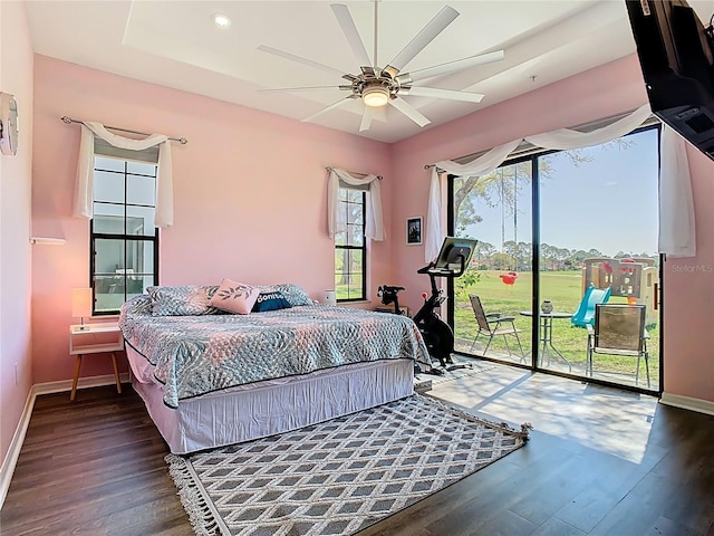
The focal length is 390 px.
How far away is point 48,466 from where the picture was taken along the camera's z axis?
7.56ft

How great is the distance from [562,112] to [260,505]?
176 inches

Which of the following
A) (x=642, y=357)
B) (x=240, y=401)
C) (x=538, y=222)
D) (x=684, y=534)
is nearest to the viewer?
(x=684, y=534)

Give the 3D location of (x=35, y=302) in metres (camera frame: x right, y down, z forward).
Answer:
(-2.98, 0.32, 3.65)

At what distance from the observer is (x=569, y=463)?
7.65 ft

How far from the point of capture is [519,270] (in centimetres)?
477

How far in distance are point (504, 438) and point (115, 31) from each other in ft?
14.6

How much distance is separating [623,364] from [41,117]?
6.09 m

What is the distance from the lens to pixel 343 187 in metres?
5.79

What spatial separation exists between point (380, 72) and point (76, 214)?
3.14 meters

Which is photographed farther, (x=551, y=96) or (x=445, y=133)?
(x=445, y=133)

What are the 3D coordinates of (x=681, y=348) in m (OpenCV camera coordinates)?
(2.80, 0.70, 3.41)

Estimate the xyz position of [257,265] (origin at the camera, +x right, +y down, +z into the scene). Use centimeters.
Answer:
(-126, -4, 496)

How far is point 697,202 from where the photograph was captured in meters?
3.30

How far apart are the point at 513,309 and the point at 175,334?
12.5 ft

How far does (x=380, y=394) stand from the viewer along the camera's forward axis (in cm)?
332

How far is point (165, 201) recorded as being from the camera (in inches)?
165

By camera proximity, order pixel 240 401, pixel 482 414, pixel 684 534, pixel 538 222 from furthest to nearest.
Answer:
pixel 538 222 → pixel 482 414 → pixel 240 401 → pixel 684 534

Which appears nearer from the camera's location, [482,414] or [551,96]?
[482,414]

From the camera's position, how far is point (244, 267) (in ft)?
16.0

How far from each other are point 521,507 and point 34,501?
94.0 inches

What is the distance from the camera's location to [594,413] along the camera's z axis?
315cm

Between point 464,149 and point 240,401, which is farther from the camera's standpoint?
point 464,149
